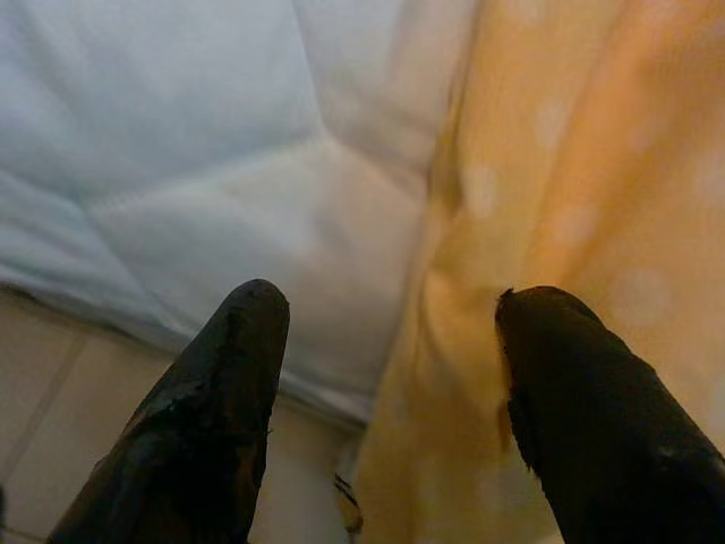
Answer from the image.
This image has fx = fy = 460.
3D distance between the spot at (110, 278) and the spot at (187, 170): 2.5 in
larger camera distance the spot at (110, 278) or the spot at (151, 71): the spot at (110, 278)
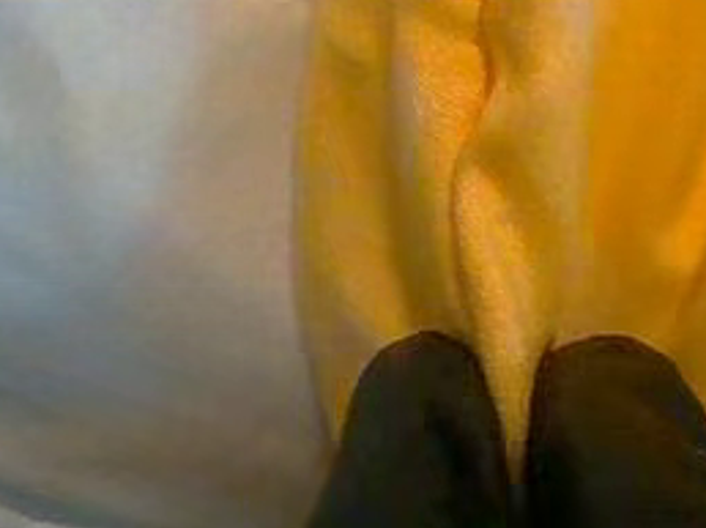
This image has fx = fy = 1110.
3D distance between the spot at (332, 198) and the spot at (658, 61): 1.3 in
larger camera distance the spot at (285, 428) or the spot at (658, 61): the spot at (285, 428)
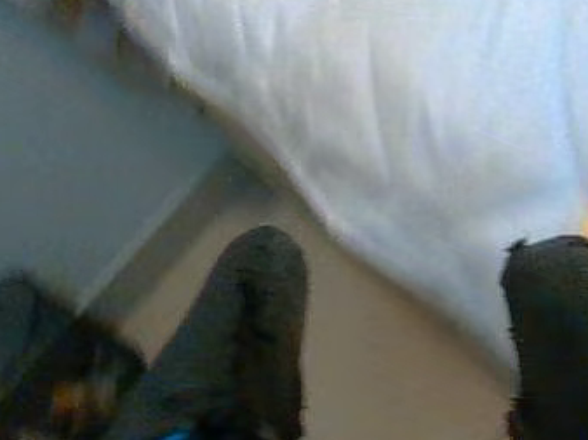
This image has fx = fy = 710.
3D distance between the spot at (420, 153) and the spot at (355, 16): 4.0 in
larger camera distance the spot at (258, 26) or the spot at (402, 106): the spot at (258, 26)
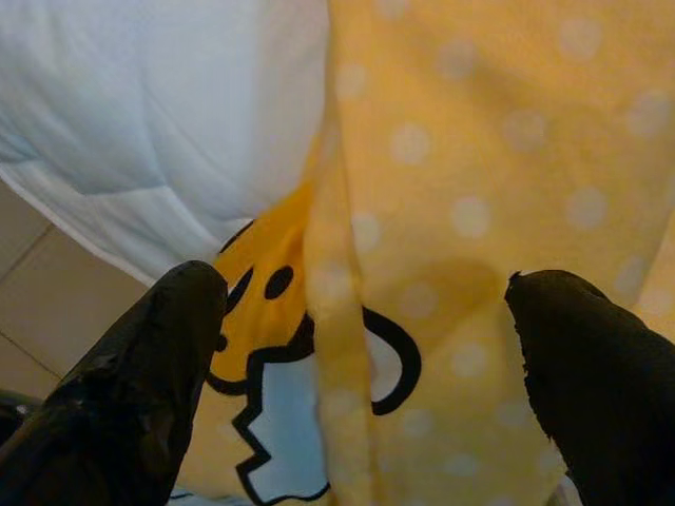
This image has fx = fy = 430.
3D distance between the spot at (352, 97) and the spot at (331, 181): 0.9 in
